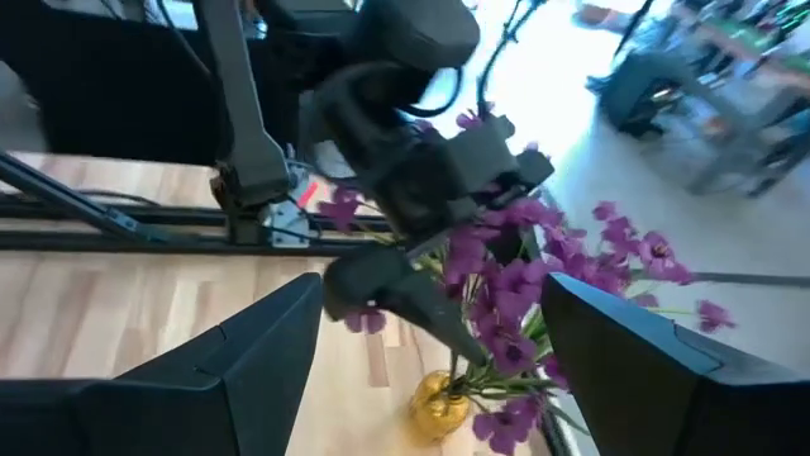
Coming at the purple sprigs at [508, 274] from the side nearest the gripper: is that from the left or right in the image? left
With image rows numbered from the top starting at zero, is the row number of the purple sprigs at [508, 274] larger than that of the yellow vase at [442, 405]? no
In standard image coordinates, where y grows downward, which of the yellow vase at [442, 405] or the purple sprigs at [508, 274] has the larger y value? the yellow vase
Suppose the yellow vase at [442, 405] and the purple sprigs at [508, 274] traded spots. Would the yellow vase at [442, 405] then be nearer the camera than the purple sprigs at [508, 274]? yes
